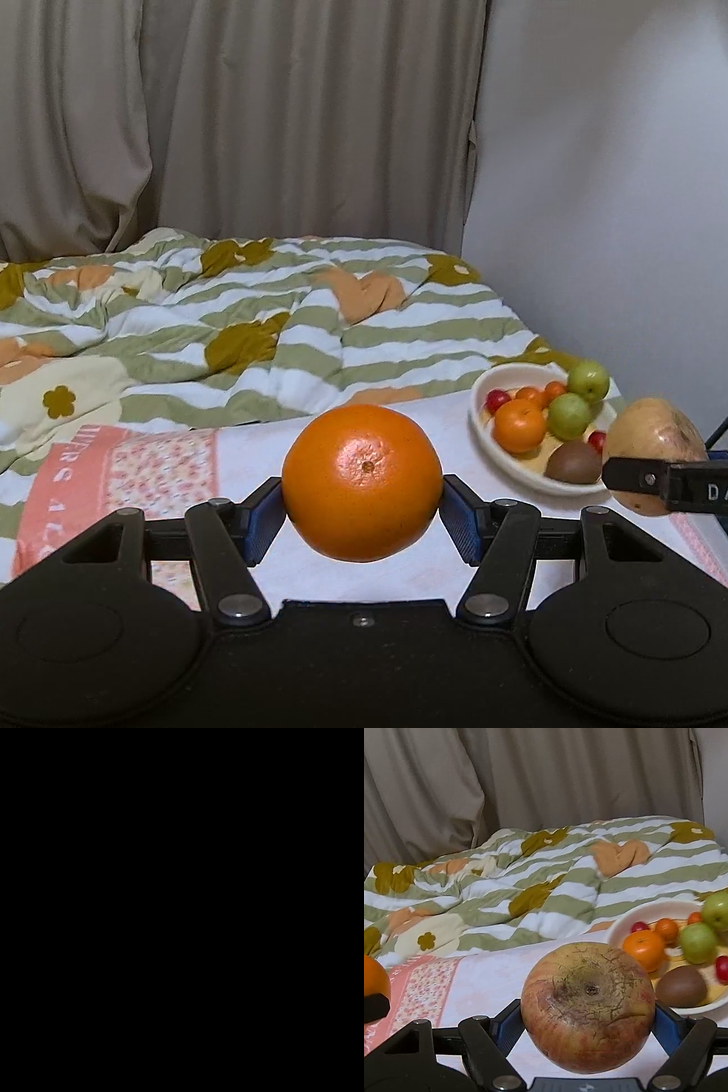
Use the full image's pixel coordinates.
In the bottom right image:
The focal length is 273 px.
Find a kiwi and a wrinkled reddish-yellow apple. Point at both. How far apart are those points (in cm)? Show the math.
Kiwi: pixel (681, 986), depth ≈ 28.4 cm
Wrinkled reddish-yellow apple: pixel (587, 1006), depth ≈ 10.8 cm
Offset across the image ≈ 10.7 cm
Depth offset = 28.4 - 10.8 = 17.6 cm
Straight-line distance = √(offset across the image² + depth offset²) = √(10.7² + 17.6²) = 20.6 cm
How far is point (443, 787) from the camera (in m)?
1.06
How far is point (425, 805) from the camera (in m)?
1.11
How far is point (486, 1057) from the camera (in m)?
0.07
